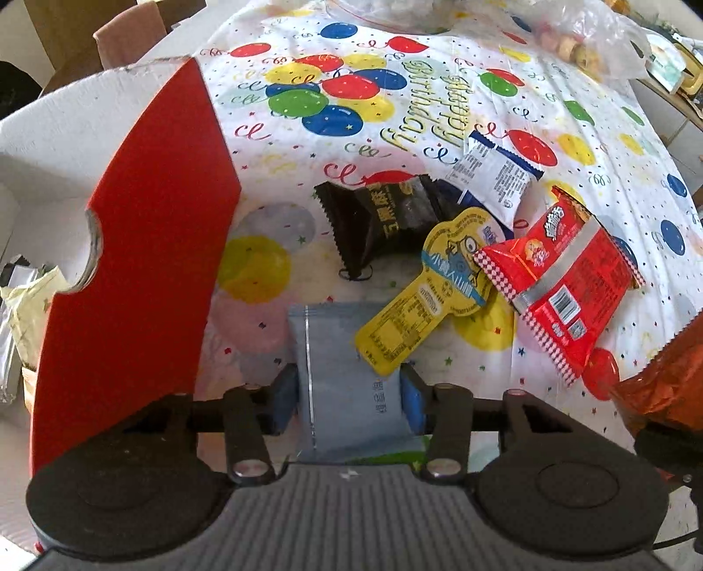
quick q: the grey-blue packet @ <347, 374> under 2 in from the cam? No.
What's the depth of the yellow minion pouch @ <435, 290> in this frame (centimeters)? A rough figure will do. 16 cm.
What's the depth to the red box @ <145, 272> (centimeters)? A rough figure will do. 11 cm.
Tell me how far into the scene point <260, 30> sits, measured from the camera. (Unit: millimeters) 299 mm.
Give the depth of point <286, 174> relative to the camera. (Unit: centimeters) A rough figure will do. 21 cm.
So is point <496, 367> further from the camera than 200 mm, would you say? No.
